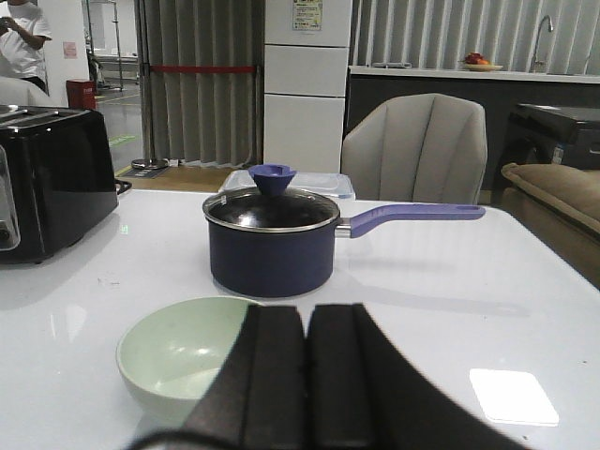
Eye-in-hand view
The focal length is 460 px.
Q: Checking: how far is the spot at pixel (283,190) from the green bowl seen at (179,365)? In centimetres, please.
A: about 25.1cm
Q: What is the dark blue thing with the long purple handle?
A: It is a cooking pot with a lid.
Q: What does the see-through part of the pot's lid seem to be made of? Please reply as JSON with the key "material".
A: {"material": "glass"}
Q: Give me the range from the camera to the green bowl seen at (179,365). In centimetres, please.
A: about 43.4cm
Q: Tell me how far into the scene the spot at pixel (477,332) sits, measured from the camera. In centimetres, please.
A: about 50.6cm
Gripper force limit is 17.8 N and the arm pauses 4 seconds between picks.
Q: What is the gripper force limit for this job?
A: 17.8 N
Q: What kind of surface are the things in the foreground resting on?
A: They are resting on a smooth, glossy white tabletop.
